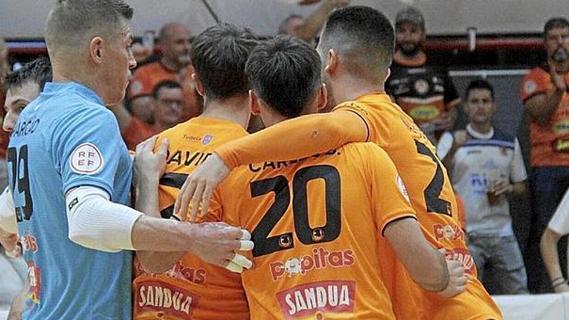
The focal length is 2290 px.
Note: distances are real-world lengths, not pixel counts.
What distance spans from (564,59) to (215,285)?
1241 cm

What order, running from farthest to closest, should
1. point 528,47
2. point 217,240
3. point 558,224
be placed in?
point 528,47
point 558,224
point 217,240

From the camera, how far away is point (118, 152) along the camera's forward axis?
24.8 feet

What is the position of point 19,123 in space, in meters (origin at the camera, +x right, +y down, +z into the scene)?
(-0.94, -0.13, 8.07)

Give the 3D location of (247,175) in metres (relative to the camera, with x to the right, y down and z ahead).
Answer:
(-0.13, 0.05, 8.08)

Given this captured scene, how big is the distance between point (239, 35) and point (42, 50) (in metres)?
12.1

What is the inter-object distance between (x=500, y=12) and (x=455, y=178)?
2973 millimetres

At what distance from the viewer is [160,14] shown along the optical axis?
21169mm

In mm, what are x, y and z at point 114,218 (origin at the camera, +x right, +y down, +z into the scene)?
(-527, 182, 7075)

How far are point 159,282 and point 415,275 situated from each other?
3.40 ft

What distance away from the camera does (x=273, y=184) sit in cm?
798

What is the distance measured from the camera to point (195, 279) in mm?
8272

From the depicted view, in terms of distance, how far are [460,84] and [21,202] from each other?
1334 cm

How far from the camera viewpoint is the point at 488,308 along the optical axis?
874 centimetres

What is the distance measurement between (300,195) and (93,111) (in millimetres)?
777

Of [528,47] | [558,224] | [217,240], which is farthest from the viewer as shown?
[528,47]

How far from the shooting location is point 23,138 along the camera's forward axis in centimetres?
790

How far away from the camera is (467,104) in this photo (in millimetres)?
19874

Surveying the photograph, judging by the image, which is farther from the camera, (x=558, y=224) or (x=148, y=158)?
(x=558, y=224)

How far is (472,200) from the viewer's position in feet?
63.4

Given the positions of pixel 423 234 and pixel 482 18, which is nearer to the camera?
pixel 423 234

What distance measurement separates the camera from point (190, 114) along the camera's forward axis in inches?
761
